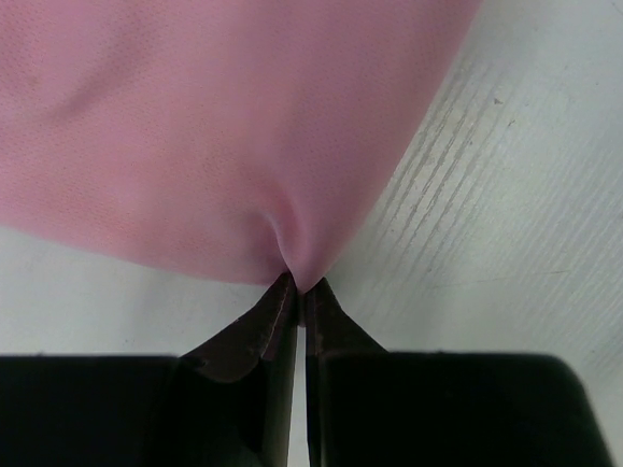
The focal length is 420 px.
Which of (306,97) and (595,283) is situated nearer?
(306,97)

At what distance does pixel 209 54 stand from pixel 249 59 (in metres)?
0.011

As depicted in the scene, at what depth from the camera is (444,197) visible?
13.9 centimetres

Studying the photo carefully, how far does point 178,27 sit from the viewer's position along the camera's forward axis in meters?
0.118

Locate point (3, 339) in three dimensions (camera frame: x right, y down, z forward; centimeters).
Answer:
(-12.1, 4.2, 16.5)

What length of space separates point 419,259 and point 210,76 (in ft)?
0.296

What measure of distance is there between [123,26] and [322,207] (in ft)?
0.251

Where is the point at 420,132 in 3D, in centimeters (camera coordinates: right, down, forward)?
(3.4, -3.2, 13.1)

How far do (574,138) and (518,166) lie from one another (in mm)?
19

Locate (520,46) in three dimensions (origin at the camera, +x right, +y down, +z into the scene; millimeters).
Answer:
(61, -55, 121)

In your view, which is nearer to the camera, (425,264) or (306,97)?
(306,97)

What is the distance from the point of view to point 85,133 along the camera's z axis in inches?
5.07

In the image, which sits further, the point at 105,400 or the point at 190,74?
the point at 190,74

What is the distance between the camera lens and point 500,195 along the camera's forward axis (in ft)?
0.451

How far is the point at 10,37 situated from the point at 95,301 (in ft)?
0.294

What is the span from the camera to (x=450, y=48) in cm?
12.0

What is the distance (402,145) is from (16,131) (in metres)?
0.118

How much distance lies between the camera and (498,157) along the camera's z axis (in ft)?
0.436

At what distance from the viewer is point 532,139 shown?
0.428 ft

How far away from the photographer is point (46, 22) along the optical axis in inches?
4.64

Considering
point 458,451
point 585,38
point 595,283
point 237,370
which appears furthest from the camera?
point 595,283

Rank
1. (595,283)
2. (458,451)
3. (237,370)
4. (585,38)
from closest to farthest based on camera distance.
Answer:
(458,451) < (237,370) < (585,38) < (595,283)

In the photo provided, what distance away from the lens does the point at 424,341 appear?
6.28 inches
